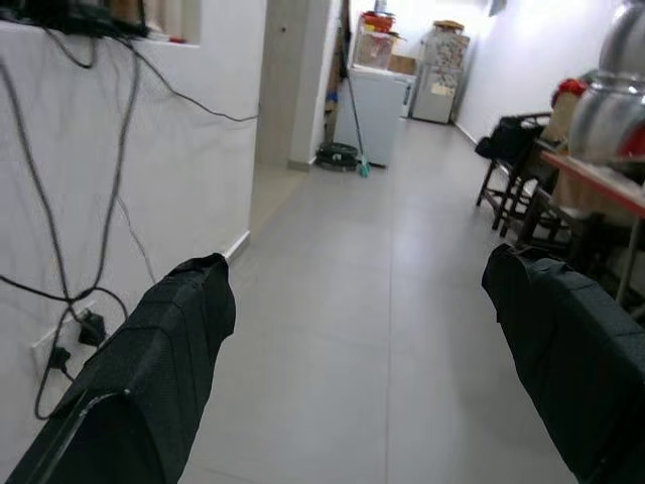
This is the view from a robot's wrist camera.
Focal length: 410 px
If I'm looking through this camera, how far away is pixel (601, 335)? Around 6.7 cm.
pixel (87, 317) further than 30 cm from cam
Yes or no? Yes.
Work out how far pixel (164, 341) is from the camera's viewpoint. Around 6.9 cm.
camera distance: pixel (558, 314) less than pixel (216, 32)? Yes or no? Yes.
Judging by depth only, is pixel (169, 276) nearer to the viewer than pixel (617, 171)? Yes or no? Yes.
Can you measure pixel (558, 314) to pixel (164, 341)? Around 7.1 cm.
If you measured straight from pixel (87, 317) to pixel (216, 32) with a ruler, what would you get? Around 75.2 cm.
